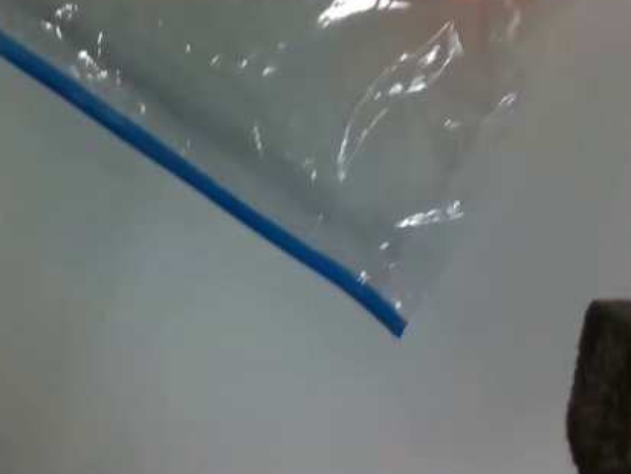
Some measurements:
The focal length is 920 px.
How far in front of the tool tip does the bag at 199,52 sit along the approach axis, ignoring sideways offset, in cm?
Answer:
29.7 centimeters
